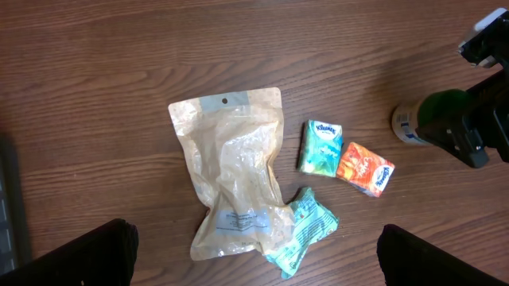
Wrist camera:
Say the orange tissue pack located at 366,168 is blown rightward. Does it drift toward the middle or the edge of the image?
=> the edge
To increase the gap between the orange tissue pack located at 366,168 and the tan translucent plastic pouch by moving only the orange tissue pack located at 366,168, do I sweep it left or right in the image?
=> right
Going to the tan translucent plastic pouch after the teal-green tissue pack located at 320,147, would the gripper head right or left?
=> left
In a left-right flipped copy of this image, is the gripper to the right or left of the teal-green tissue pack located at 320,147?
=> right
